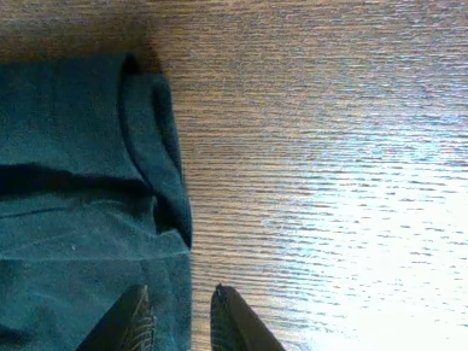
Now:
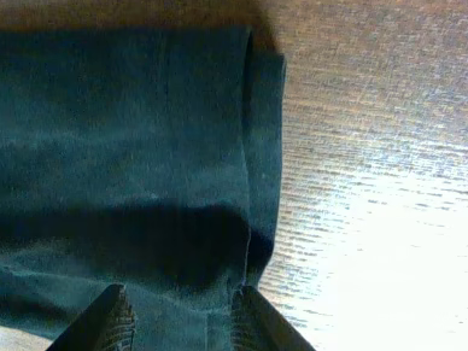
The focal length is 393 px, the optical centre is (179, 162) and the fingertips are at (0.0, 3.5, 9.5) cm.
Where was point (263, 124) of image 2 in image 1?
[144, 140]
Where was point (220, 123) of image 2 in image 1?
[104, 141]
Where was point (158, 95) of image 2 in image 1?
[48, 121]
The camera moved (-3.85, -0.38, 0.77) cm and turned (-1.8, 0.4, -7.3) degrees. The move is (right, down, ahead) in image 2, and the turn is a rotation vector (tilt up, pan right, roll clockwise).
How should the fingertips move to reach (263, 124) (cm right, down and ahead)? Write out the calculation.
Same point in image 1: (144, 140)
Lens distortion: small
Without the rotation = (144, 140) rotated by (1.8, -0.4, 7.3) degrees = (145, 123)
Parallax in x = 145 - 263 = -118 px
Pixels from centre = 145 - 179 = -34 px
Depth = (focal length * move right - pixels from centre * move ahead) / parallax = (393 * (-3.85) - (-34) * 0.77) / (-118) = (-1513.05 - (-26.18)) / (-118) = -1486.87 / (-118) = 12.6 cm
Right of the camera = (x - centre x) * depth / focal length = (263 - 179) * 12.6 / 393 = 2.7 cm
Down from the camera = (y - centre y) * depth / focal length = (124 - 162) * 12.6 / 393 = -1.2 cm
Offset = (right, down, depth) - fingertips = (2.7, -1.2, 12.6) - (0.0, 3.5, 9.5) = (2.7, -4.7, 3.1) cm
Is that point where the fingertips would close? no
